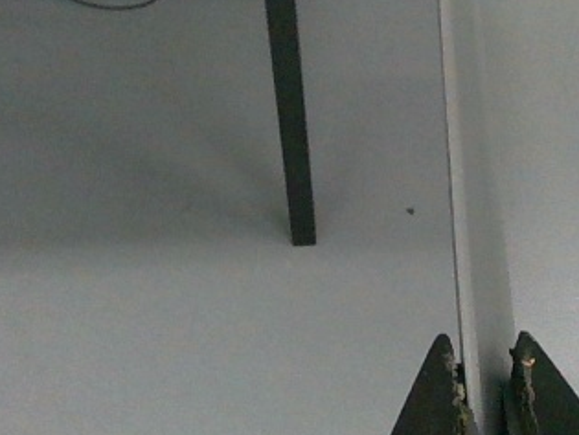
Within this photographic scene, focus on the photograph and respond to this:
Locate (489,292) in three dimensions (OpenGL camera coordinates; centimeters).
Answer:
(3.0, -1.1, -10.9)

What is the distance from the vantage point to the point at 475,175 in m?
0.13

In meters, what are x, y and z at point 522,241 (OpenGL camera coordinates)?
(0.037, -0.004, -0.115)

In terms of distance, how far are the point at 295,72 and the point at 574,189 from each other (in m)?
0.83

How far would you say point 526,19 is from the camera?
0.14 m

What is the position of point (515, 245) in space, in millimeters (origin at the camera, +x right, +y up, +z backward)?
(36, -4, -115)

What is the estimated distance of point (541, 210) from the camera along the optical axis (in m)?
0.12

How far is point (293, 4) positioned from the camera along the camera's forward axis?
87.7 centimetres

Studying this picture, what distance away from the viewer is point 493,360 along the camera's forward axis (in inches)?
3.81

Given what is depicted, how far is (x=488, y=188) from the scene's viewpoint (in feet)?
0.41

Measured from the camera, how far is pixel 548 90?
0.13 metres

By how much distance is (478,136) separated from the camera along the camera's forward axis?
0.13 m

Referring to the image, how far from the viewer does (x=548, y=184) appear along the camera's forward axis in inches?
4.73
